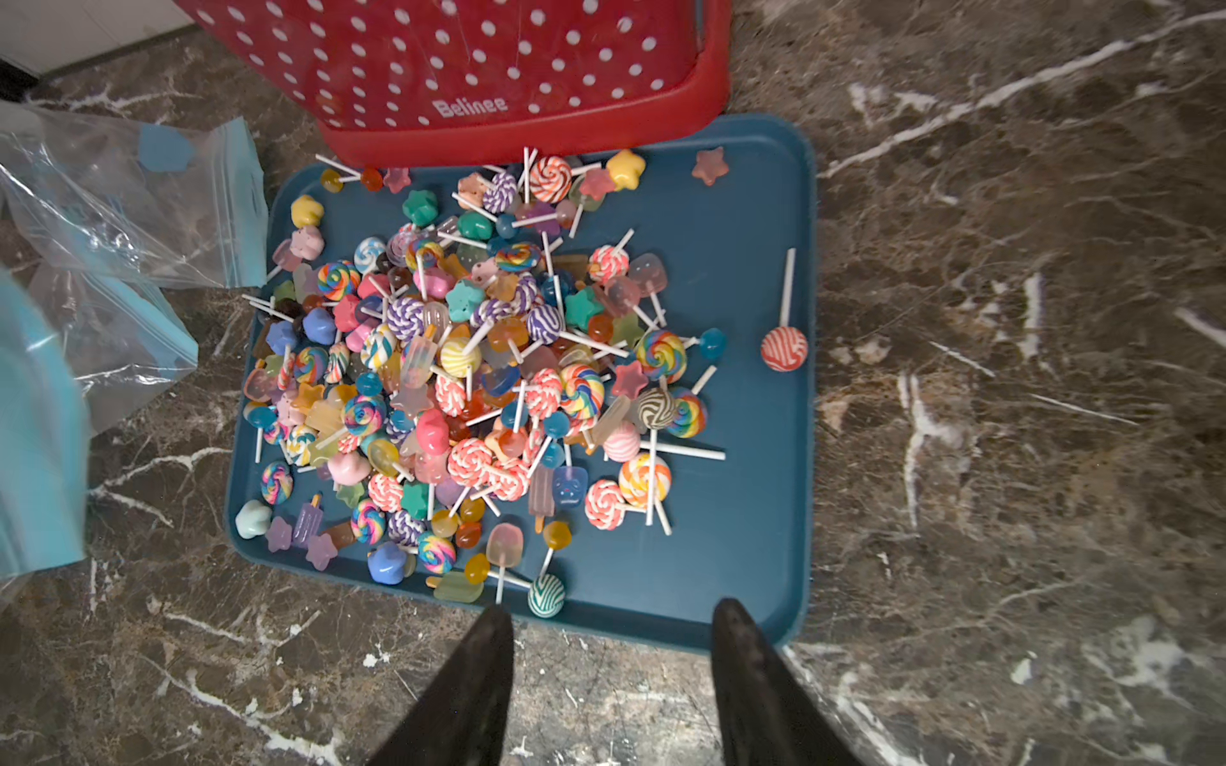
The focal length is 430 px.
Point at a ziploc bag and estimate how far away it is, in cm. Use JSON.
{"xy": [134, 200], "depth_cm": 27.8}
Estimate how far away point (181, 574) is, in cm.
32.2
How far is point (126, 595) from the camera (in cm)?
33.4
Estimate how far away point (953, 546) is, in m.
0.203
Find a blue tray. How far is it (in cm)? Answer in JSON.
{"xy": [644, 581], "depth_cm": 23.2}
